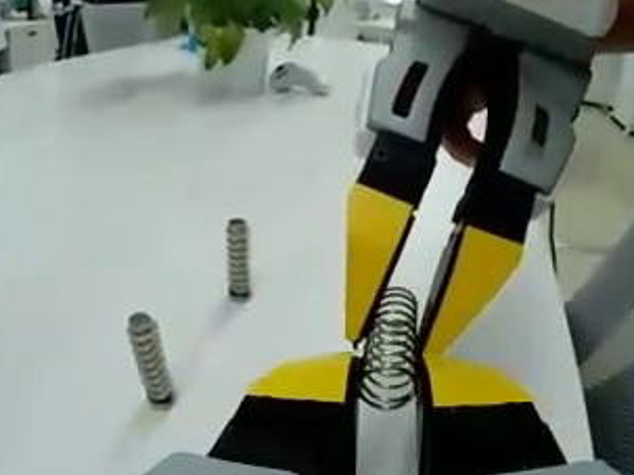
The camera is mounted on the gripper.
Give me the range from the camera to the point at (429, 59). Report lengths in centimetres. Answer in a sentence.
In camera coordinates, the point at (429, 59) has a depth of 15.2 cm.
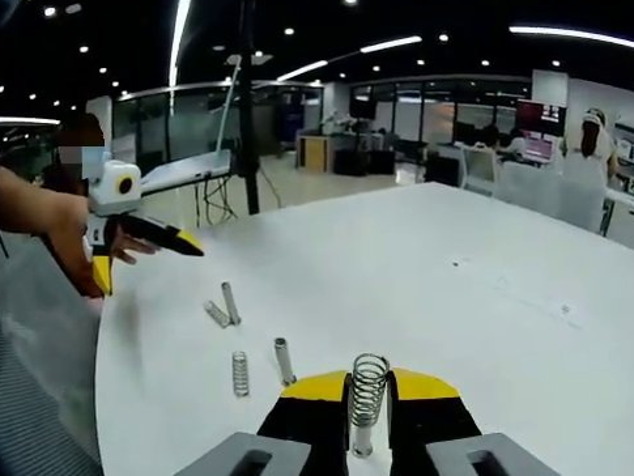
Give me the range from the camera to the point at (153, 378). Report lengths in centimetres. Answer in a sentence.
In camera coordinates, the point at (153, 378) has a depth of 24.4 cm.
